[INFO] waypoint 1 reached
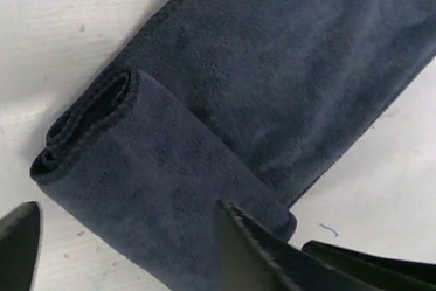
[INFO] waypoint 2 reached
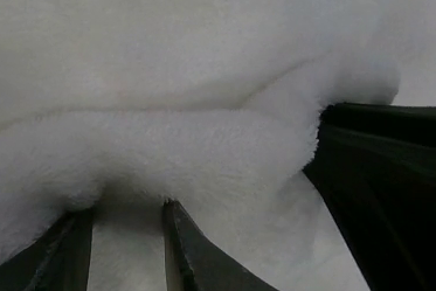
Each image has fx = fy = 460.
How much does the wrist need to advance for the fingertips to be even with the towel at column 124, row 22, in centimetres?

3.7 centimetres

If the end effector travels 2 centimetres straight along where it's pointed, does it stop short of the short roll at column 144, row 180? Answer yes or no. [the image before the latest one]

yes

